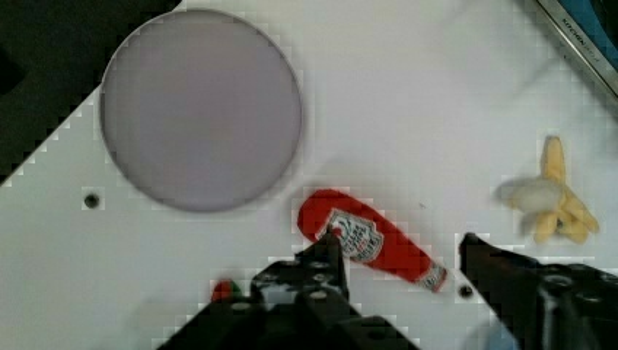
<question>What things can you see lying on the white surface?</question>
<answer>There is a round grey disc-like object, a red packet with a label, and a yellow and whitish item with several prongs.</answer>
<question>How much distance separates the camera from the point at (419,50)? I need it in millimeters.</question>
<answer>approximately 570 mm</answer>
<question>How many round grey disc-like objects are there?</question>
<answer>There is one round grey disc-like object.</answer>
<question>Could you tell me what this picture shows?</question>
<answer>A black robotic gripper reaches over a white surface holding a round grey disc-like object, a red packet with a label, and a small yellow and whitish item.</answer>
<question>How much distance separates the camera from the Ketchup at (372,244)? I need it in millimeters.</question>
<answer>approximately 537 mm</answer>
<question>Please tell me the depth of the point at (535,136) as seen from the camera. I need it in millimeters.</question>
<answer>approximately 572 mm</answer>
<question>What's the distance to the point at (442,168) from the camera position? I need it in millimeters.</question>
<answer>approximately 565 mm</answer>
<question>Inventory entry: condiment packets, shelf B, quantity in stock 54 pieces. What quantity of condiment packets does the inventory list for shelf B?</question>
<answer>54 pieces</answer>
